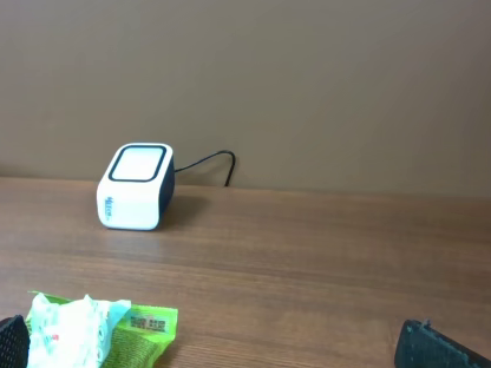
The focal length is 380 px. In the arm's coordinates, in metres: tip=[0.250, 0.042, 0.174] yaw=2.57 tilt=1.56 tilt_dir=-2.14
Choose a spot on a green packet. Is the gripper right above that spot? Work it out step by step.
Green packet: at (143, 334)
Going straight down, the gripper lands: below the image
Gap right in the image ≈ -0.065 m
Gap up in the image ≈ 0.169 m
Image right, in the arm's axes = (cos(yaw), sin(yaw)) = (cos(2.57), sin(2.57)) = (-0.841, 0.541)
Image up, in the arm's axes = (-sin(yaw), cos(yaw)) = (-0.541, -0.841)
Move = gap right * image right + gap up * image up = -0.065 * (-0.841, 0.541) + 0.169 * (-0.541, -0.841) = (-0.037, -0.177) m
Goal = tip + move = (0.250, 0.042) + (-0.037, -0.177) = (0.213, -0.135) m
Distance to move = sqrt((-0.037)^2 + (-0.177)^2) = 0.181 m
Lined up (within 0.02 m)? 0.181 >= 0.02, so no
